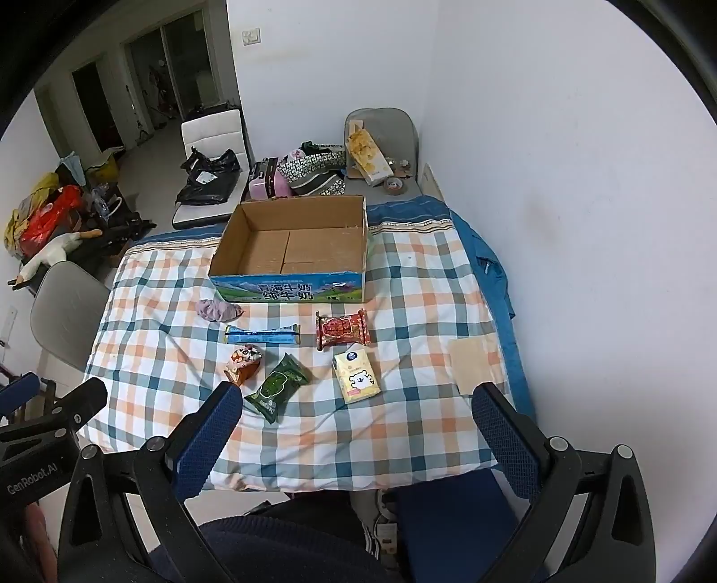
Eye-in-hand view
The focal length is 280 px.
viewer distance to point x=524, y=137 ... 18.1 in.
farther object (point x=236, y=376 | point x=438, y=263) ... Point x=438, y=263.
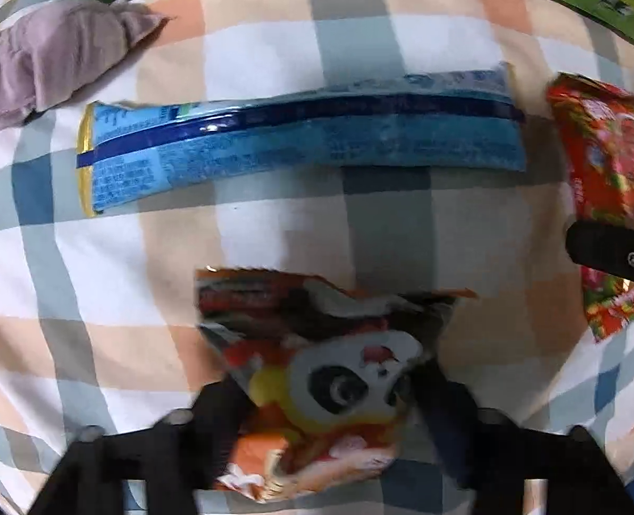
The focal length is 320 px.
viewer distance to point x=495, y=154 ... 3.6 in.
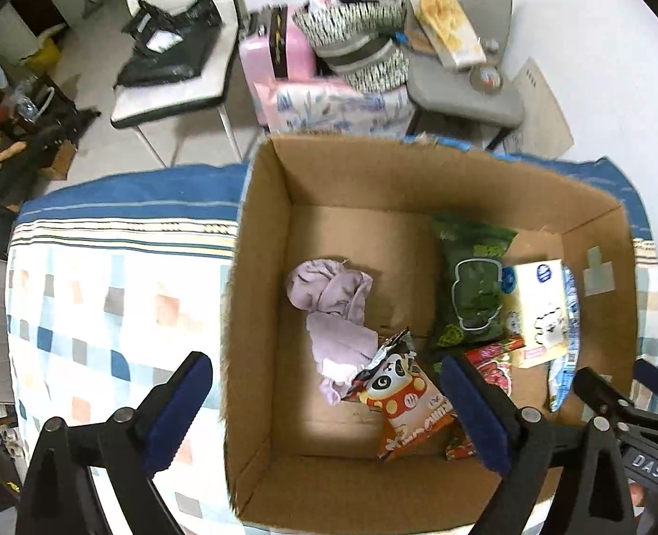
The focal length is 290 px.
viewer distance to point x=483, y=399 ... 3.2 in.
